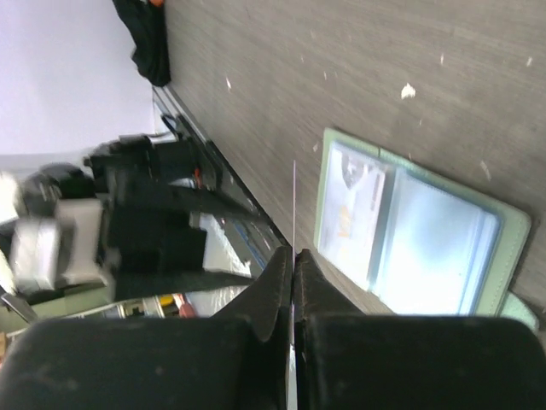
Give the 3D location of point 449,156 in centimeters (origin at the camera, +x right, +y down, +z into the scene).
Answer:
(9.4, -2.6, 19.0)

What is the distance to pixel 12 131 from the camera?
730 mm

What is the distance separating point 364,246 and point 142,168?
1.232 ft

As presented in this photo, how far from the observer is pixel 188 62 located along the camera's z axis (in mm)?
570

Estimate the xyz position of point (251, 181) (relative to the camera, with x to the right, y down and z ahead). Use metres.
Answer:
(-0.024, -0.027, 0.435)

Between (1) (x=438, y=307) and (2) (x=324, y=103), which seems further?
(2) (x=324, y=103)

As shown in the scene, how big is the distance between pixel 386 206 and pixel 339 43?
0.12 meters

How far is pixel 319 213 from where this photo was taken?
313 mm

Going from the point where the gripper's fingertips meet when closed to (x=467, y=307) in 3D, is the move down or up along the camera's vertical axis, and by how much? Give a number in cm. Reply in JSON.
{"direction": "down", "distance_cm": 3.4}

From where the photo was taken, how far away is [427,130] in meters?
0.20

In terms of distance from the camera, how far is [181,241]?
33.5 cm

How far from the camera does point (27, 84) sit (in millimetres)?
699

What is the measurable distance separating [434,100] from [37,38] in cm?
72.4

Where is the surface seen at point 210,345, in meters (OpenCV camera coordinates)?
(-0.006, 0.013, 0.033)

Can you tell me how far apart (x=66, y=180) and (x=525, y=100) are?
0.40m

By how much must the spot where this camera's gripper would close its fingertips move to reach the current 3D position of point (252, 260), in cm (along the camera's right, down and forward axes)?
(-3.4, 5.1, 31.9)

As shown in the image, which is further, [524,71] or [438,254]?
[438,254]

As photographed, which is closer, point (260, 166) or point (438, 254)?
point (438, 254)

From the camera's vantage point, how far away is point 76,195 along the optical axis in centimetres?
37.8

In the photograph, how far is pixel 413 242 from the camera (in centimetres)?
21.3

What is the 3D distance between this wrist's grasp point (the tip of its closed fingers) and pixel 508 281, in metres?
0.11

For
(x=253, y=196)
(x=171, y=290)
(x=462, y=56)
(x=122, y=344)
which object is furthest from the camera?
(x=253, y=196)

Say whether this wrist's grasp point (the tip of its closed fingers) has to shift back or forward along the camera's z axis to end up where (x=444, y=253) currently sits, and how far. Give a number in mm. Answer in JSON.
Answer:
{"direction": "forward", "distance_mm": 44}

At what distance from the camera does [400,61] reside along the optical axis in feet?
0.68

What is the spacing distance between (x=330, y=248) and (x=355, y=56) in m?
0.14

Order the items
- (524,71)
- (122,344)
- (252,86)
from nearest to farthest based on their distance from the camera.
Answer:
(122,344) < (524,71) < (252,86)

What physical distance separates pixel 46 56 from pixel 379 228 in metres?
0.71
